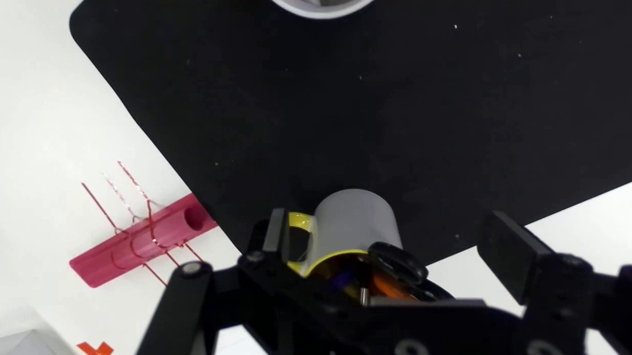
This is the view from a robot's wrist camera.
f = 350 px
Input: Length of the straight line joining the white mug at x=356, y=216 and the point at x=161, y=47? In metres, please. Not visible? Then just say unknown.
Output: approximately 0.218 m
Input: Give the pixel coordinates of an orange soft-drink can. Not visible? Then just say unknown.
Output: unknown
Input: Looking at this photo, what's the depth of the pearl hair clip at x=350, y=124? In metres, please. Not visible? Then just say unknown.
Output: unknown
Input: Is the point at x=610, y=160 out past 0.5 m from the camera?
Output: no
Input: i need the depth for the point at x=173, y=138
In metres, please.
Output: approximately 0.327 m
